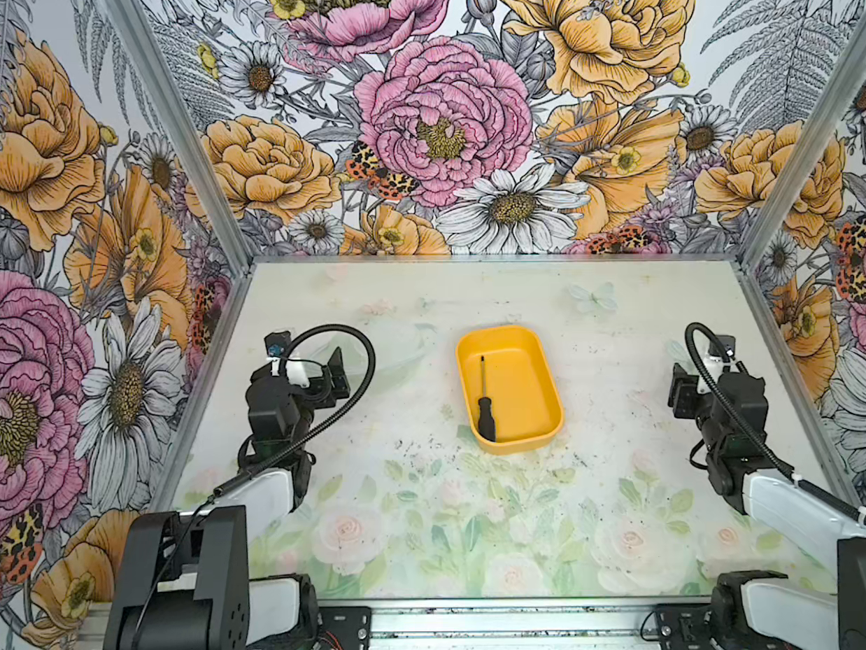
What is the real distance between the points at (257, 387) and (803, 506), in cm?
65.1
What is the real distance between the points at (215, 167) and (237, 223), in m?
0.147
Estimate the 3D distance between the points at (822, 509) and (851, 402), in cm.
53.1
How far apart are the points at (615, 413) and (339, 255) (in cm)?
73.4
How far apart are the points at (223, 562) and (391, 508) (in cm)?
44.8
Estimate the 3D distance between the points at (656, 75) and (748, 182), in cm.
34.5
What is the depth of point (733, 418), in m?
0.689
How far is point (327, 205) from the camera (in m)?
1.166
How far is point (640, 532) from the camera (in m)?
0.848
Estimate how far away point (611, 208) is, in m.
1.177
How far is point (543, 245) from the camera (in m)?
1.260
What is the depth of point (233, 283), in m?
1.251
